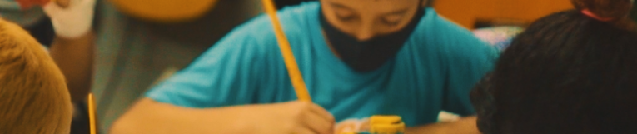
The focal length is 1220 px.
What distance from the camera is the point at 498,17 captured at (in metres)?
2.66

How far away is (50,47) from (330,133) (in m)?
0.65

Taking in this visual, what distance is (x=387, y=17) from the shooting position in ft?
9.10

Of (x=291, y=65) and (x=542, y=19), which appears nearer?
(x=542, y=19)

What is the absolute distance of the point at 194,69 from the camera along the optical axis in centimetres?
290

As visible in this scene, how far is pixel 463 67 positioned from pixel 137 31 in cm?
78

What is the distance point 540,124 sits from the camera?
1857 millimetres

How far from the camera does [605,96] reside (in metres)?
1.82

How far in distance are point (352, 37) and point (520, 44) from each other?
0.86 m

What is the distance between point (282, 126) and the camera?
107 inches

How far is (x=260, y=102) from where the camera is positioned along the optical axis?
2.83 meters

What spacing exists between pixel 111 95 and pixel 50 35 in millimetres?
298

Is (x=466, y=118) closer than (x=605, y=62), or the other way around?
(x=605, y=62)

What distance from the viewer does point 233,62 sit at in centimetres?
287

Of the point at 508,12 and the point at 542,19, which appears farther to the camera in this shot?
the point at 508,12

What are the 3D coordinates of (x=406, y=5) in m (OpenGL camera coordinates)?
(0.19, 0.14, -2.76)

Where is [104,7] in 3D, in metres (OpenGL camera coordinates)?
(-0.51, 0.14, -2.88)

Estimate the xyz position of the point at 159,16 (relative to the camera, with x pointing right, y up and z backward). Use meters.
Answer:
(-0.39, 0.12, -2.95)

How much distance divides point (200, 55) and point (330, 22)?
335mm

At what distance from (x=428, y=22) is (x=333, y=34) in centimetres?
22

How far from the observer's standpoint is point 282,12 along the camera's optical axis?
2858mm
